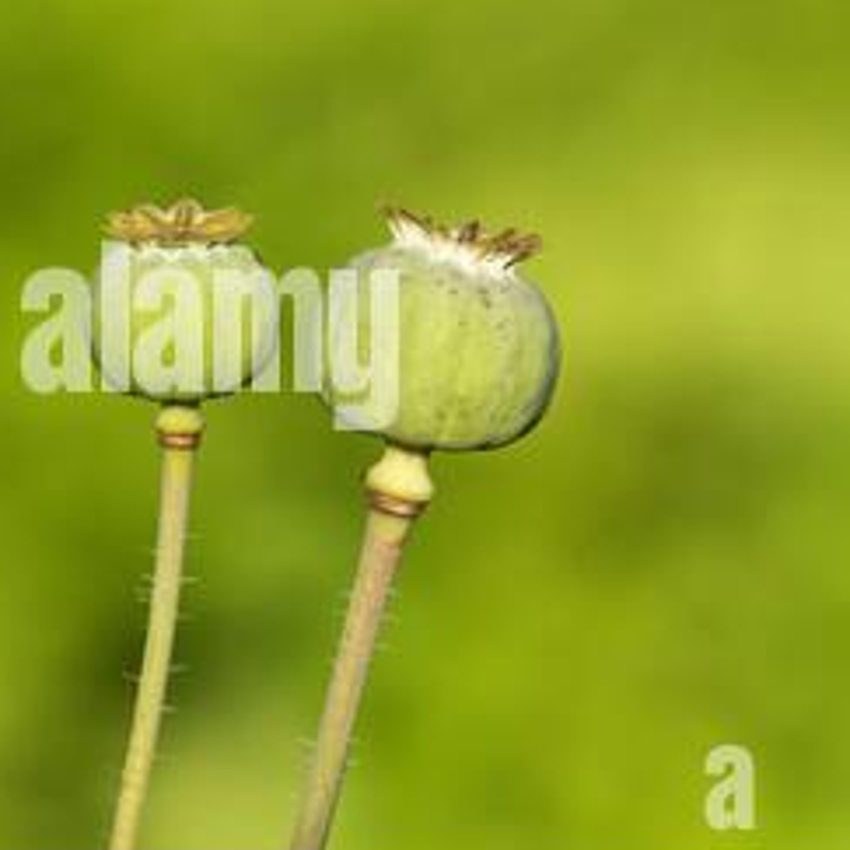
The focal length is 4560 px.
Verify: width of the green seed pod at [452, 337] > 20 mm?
Yes

